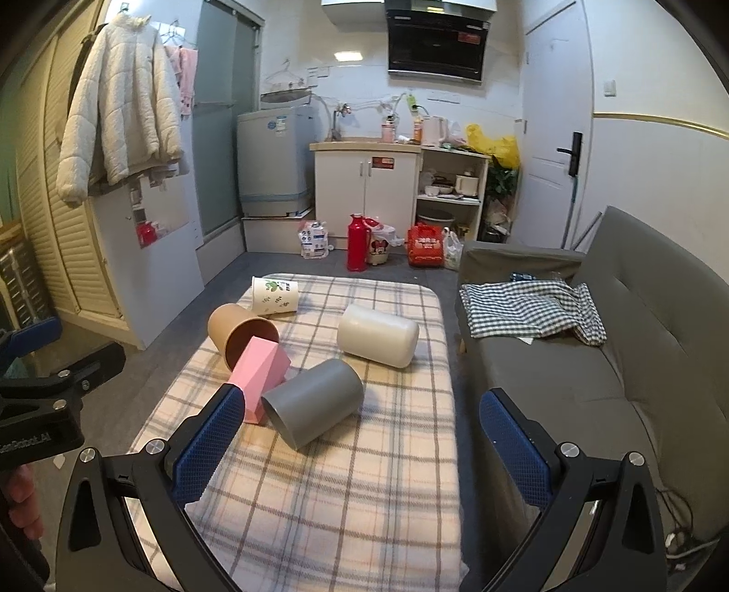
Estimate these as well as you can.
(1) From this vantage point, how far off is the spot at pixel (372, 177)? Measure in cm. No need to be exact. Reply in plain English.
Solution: The range from the camera to the spot at pixel (372, 177) is 181 cm.
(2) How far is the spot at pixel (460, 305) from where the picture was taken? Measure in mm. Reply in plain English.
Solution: Along the camera's viewing axis, the spot at pixel (460, 305) is 1024 mm out.
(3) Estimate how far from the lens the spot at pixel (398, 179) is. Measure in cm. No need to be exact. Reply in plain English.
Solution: The spot at pixel (398, 179) is at a depth of 180 cm.
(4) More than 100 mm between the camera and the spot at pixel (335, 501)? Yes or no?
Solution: Yes
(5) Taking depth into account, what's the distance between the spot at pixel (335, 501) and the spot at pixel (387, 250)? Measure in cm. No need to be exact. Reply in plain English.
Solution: The direct distance between the spot at pixel (335, 501) and the spot at pixel (387, 250) works out to 174 cm.
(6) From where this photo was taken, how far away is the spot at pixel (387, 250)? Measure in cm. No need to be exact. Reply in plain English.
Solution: Relative to the camera, the spot at pixel (387, 250) sits at a depth of 188 cm.
